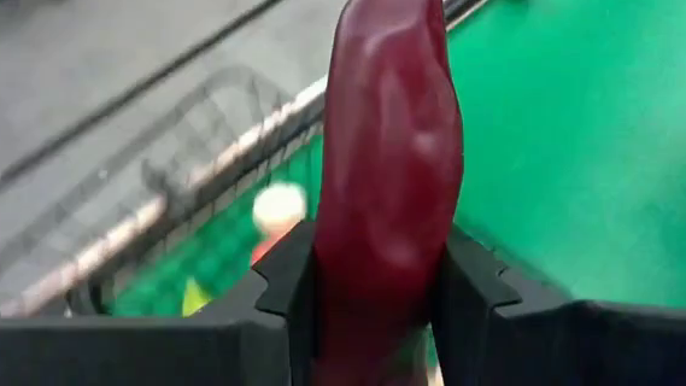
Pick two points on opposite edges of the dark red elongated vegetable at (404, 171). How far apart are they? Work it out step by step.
Actual size ~ 3.0 cm
Opposite edges: (323, 165), (460, 176)
Size in the image = sqrt((460 - 323)**2 + (176 - 165)**2) = 137 px
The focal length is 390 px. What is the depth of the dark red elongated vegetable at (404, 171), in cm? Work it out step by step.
Depth = focal length * actual size / size in the image = 390 * 3.0 / 137 = 8.5 cm
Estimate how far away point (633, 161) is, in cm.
34.5
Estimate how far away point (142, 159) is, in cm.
155.7
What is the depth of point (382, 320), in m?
0.087
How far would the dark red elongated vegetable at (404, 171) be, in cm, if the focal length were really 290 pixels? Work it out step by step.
Depth = focal length * actual size / size in the image = 290 * 3.0 / 137 = 6.4 cm
